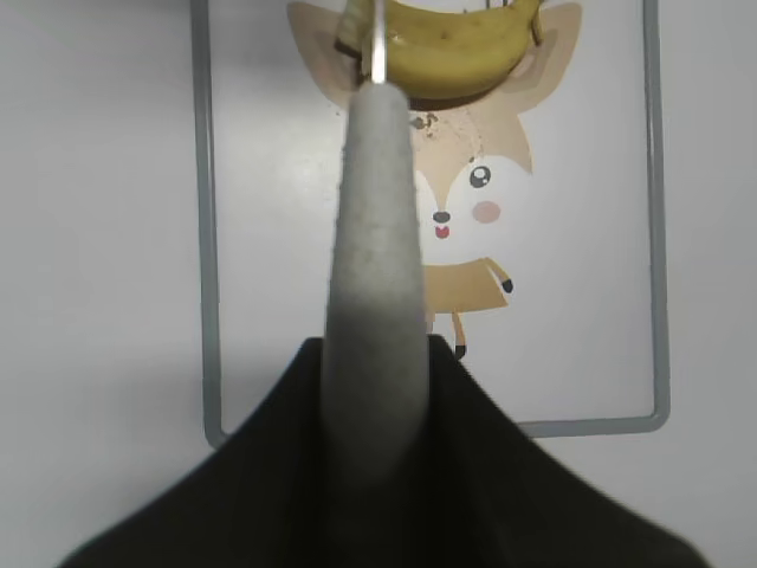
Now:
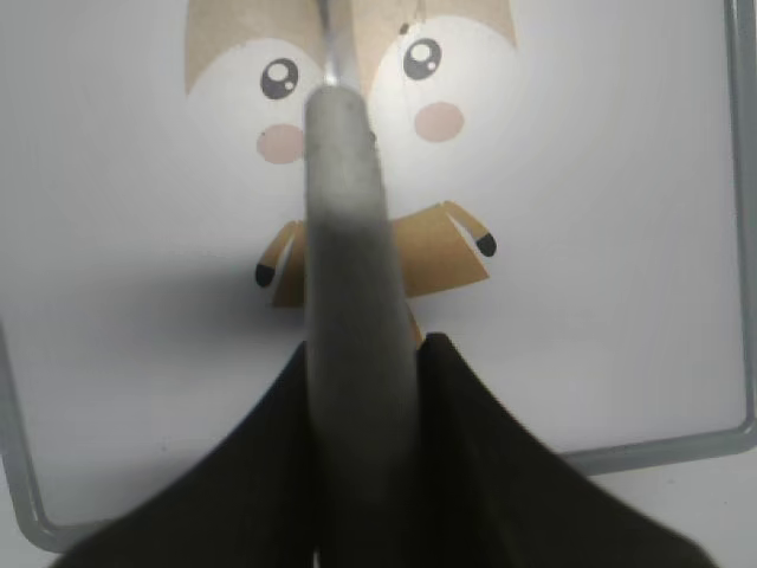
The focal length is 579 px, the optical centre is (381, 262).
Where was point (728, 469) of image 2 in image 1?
[644, 442]
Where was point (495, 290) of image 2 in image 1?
[511, 314]
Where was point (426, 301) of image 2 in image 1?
[469, 315]
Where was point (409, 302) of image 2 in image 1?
[459, 314]
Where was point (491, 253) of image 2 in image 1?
[510, 291]
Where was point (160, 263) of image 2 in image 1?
[314, 276]
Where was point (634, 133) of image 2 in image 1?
[595, 230]
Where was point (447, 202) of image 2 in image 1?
[487, 258]
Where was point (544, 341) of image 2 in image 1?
[537, 347]
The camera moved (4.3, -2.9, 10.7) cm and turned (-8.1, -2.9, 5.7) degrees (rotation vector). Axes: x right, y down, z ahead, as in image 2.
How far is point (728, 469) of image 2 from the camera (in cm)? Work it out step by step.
In image 1: (644, 442)
Lens distortion: small
With the camera's turn undone = (644, 442) rotated by (8.1, 2.9, -5.7) degrees = (684, 331)
Disparity in y = 331 − 469 = -138 px
Pixels from centre = 331 − 262 = 69 px
Depth = (focal length × move down − pixels from centre × move ahead) / disparity = (579 × (-2.9) − 69 × 10.7) / (-138) = (-1679.1 − 738.3) / (-138) = -2417.4 / (-138) = 17.5 cm
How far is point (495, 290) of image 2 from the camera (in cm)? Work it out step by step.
In image 1: (511, 314)
Lens distortion: small
With the camera's turn undone = (511, 314) rotated by (8.1, 2.9, -5.7) degrees = (543, 217)
Disparity in y = 217 − 290 = -73 px
Pixels from centre = 217 − 262 = -45 px
Depth = (focal length × move down − pixels from centre × move ahead) / disparity = (579 × (-2.9) − (-45) × 10.7) / (-73) = (-1679.1 − (-481.5)) / (-73) = -1197.6 / (-73) = 16.4 cm
